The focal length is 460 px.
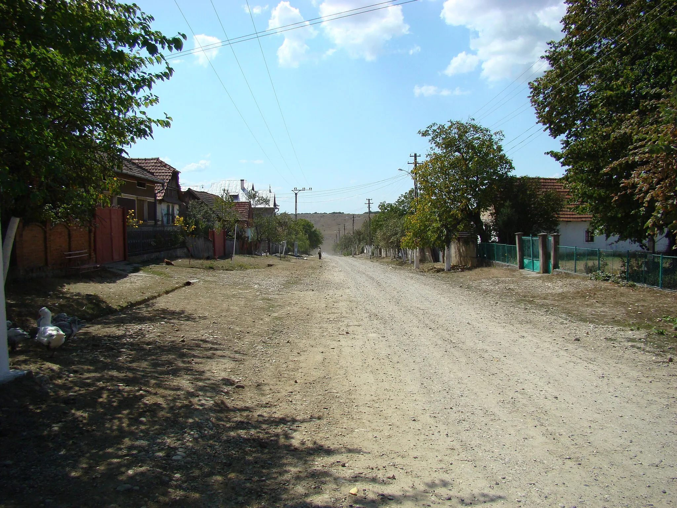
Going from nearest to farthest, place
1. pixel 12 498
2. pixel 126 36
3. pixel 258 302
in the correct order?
pixel 12 498 → pixel 126 36 → pixel 258 302

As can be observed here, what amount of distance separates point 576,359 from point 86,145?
9405 mm

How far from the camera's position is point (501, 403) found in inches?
224

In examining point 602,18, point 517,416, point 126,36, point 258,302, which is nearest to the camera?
point 517,416

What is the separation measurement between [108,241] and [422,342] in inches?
541

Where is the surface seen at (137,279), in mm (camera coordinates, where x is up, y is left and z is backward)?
(-830, 6613, -15172)

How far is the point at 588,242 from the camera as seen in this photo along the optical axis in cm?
3228

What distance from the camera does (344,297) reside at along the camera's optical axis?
16.2 meters

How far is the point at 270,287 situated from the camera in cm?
1823

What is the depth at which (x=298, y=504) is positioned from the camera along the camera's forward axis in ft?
11.6

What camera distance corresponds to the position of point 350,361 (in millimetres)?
7699

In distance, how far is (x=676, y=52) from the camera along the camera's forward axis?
1411 cm

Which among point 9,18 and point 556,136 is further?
point 556,136

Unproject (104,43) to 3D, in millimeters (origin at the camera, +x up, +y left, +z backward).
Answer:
(3042, 3387, -6684)

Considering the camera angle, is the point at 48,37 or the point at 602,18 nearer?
the point at 48,37

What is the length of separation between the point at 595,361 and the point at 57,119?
10.1m

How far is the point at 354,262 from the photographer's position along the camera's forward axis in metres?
49.1

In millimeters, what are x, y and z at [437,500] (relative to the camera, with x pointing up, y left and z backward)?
(-1935, -776, -3635)

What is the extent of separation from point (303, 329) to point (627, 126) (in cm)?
917

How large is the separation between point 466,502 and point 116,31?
275 inches

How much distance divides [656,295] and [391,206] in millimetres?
41838

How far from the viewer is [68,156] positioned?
7.27 meters

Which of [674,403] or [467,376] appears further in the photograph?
[467,376]
